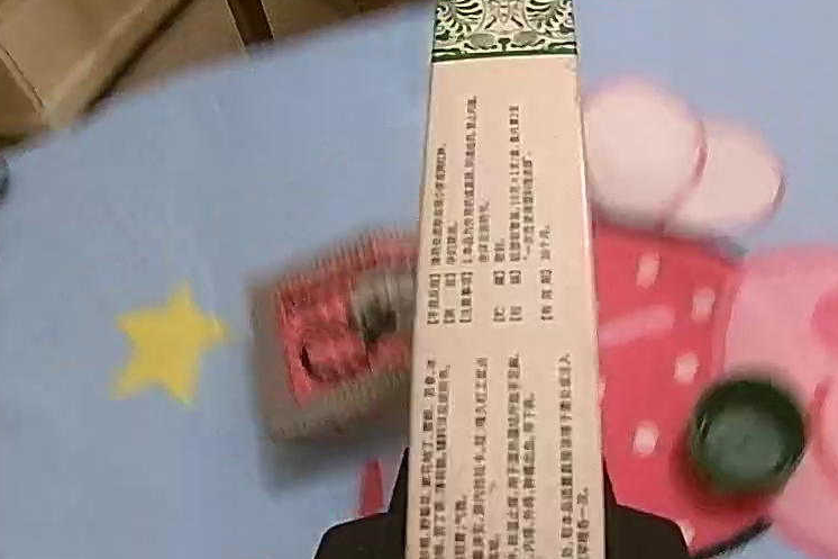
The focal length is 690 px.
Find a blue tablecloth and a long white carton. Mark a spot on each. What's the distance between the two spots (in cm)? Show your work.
Blue tablecloth: at (20, 510), depth ≈ 20.0 cm
Long white carton: at (506, 375), depth ≈ 8.0 cm
Offset in the image plane ≈ 18.8 cm
Depth offset = 20.0 − 8.0 = 12.0 cm
Straight-line distance = √(offset in the image plane² + depth offset²) = √(18.8² + 12.0²) = 22.3 cm
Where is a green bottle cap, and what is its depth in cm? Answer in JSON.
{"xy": [747, 433], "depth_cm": 17.0}
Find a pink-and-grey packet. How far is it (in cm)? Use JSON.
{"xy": [340, 346], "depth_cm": 19.1}
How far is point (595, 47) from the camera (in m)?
0.271
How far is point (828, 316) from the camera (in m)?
0.198
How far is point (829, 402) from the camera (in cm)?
18.3
